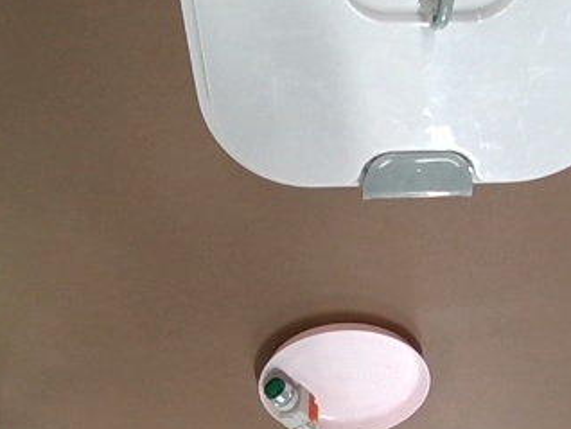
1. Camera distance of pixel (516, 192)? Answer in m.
0.590 metres
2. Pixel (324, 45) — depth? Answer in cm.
35.6 centimetres
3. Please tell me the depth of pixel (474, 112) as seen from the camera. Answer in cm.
37.4 centimetres
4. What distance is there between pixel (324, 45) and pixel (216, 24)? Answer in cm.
5.3 centimetres
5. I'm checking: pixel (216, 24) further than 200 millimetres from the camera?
yes
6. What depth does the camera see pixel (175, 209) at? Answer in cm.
60.9 centimetres
